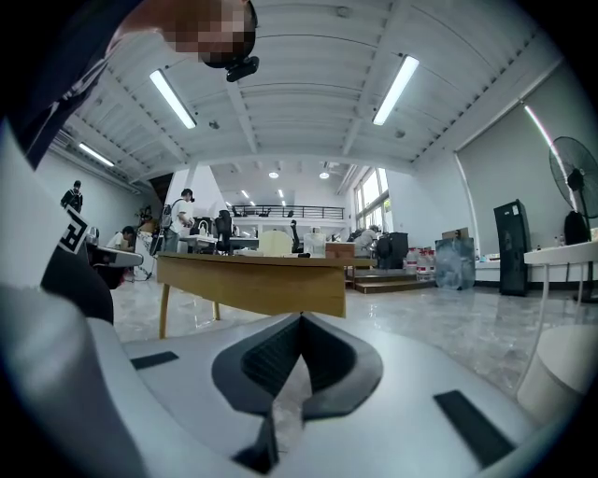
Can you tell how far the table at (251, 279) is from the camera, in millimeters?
About 326 millimeters.

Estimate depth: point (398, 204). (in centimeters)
About 374 centimeters.

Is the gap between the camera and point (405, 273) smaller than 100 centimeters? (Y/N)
N.

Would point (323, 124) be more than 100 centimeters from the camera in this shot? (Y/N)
Y.

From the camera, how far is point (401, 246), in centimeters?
About 294 centimeters.

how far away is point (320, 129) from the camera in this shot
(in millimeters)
About 2318 millimeters.

